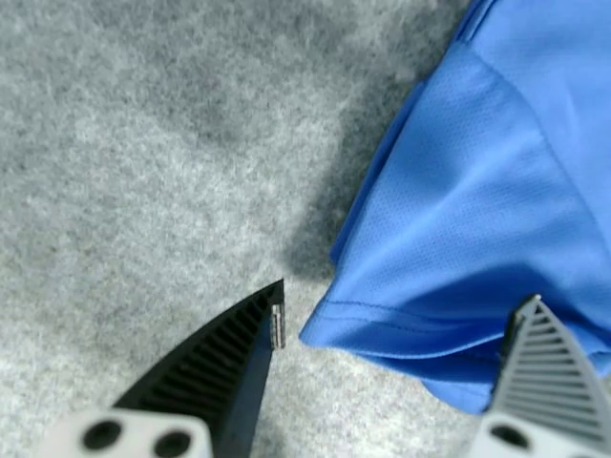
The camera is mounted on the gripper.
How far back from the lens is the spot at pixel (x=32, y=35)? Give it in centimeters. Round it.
14
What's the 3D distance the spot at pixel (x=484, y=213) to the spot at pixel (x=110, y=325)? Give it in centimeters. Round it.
15
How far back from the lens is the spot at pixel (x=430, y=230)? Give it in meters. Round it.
0.15
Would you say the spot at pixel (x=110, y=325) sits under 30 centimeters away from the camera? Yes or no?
yes
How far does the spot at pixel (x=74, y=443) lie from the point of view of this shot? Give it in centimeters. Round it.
7
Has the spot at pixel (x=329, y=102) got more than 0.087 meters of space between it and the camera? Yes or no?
yes
